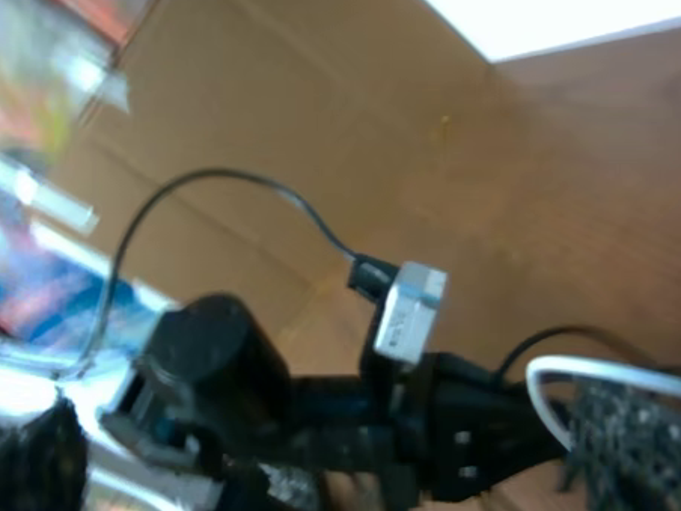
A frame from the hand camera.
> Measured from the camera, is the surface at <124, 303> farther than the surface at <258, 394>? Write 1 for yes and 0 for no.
1
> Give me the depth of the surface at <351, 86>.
about 98 cm
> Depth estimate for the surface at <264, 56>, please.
about 93 cm
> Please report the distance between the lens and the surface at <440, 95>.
about 102 cm
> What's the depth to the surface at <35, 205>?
about 93 cm
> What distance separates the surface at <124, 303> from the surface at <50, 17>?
about 56 cm
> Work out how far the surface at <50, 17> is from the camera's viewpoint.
about 85 cm
